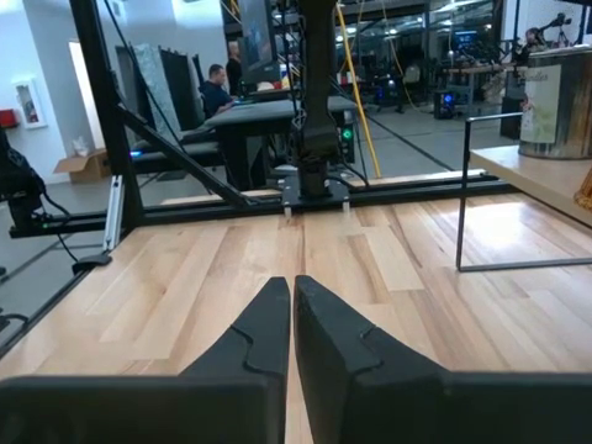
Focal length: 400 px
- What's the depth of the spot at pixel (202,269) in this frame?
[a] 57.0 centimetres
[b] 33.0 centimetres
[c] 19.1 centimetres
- [a] 57.0 centimetres
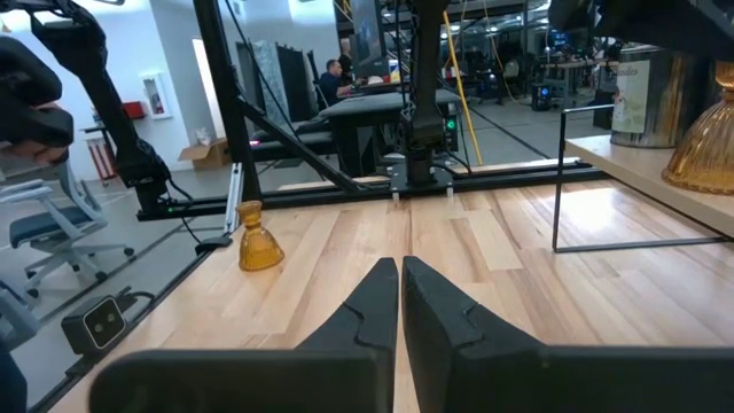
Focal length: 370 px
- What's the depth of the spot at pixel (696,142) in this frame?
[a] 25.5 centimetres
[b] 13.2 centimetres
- [a] 25.5 centimetres
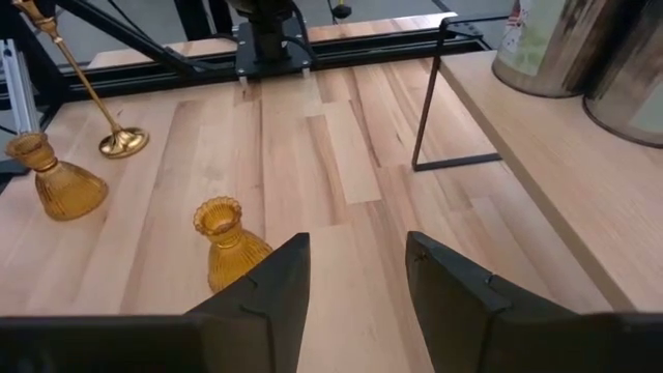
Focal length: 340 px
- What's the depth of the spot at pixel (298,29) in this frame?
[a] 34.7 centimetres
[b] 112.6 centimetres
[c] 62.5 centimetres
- [c] 62.5 centimetres
